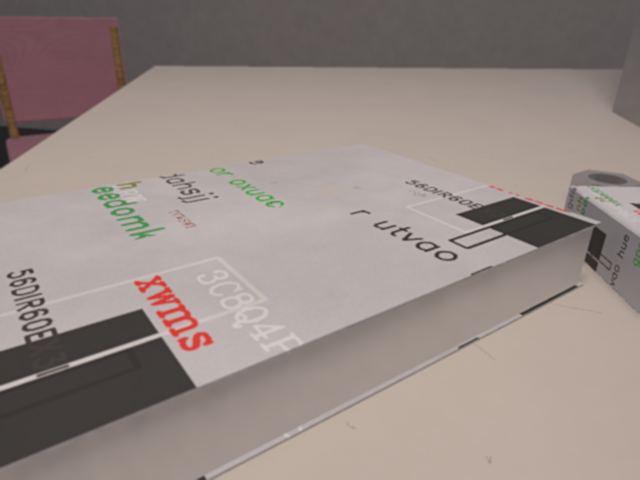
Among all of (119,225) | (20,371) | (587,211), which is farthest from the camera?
(587,211)

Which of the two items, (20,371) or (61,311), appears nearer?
(20,371)

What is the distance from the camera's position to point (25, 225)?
18.1 centimetres

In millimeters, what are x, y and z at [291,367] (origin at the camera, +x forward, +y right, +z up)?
(123, -7, -32)

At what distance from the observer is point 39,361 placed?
4.42 inches

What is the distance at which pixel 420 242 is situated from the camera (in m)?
0.175

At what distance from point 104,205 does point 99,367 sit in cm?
10.6

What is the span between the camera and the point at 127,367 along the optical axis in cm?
11.1

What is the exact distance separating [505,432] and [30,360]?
0.121 m

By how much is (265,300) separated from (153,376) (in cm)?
3.8

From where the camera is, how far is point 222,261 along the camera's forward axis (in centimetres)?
15.8

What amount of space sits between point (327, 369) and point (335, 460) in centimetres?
2.2

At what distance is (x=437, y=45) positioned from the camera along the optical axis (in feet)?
9.821

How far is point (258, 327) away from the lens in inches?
4.96

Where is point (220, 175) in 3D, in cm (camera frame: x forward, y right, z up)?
(24.0, -4.8, 3.1)

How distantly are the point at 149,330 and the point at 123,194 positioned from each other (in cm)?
10.7

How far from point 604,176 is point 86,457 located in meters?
0.307

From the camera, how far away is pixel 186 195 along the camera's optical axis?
213mm

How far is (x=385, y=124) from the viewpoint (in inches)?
19.54

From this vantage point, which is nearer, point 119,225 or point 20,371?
point 20,371

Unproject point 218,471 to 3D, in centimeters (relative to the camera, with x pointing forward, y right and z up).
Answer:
(12.0, -2.5, -5.6)

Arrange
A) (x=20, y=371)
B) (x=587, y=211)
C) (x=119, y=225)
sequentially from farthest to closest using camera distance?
(x=587, y=211)
(x=119, y=225)
(x=20, y=371)

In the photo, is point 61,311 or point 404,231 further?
point 404,231
